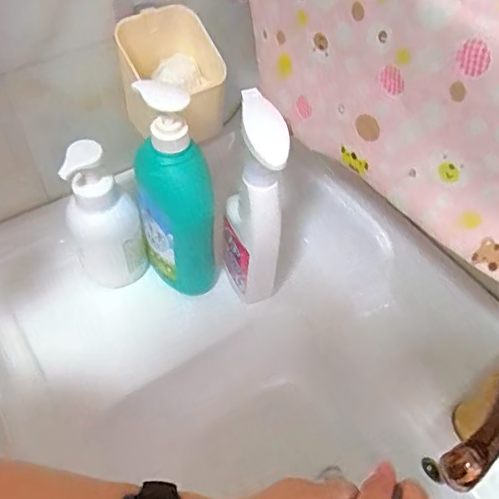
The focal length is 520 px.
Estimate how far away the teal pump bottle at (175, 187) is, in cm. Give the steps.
Opposite edges: (160, 81), (187, 295)
Physical size ~ 23.0 cm
Size in the image = sqrt((187 - 160)**2 + (295 - 81)**2) = 216 px
Depth = focal length * physical size / size in the image = 520 * 23.0 / 216 = 55.4 cm
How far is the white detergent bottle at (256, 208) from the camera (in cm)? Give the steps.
Opposite edges: (266, 98), (245, 302)
Physical size ~ 21.7 cm
Size in the image = sqrt((266 - 245)**2 + (302 - 98)**2) = 205 px
Depth = focal length * physical size / size in the image = 520 * 21.7 / 205 = 55.0 cm
